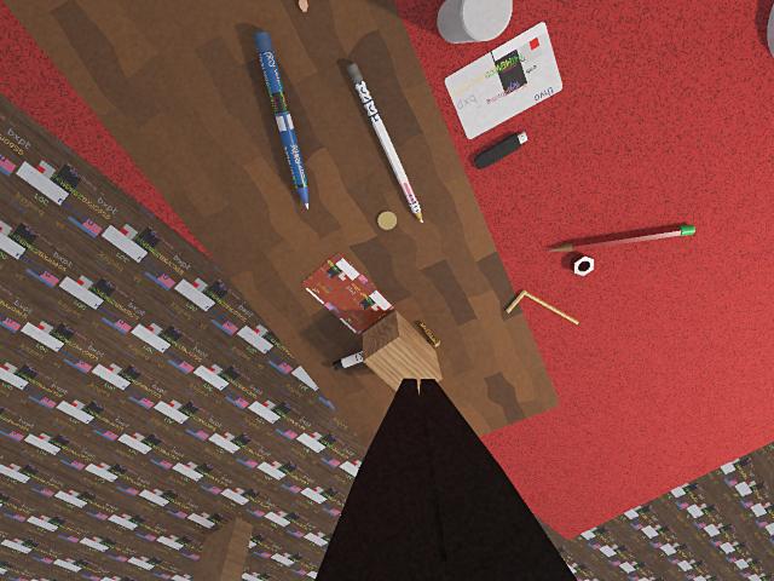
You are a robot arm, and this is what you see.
offset from gripper axis to the cylinder (centimetres; use signs: + is left and up) = [-4.9, 7.8]
the card at pixel column 504, row 81 in-plane gripper correction (centimetres; count left and up as positive) = [-9.7, 3.9]
fingertip centering move for the marker at pixel column 282, row 111 (centimetres; count left and up as positive) = [8.4, 1.9]
lateral move to align with the card at pixel column 347, row 293 (centimetres; use signs: + is left) = 4.1
pixel column 196, row 84 lateral offset from the fingertips (centimetres; count left as positive) = 15.2
the plug forward separation from the fingertips along the gripper's pointing direction (centimetres) = 30.5
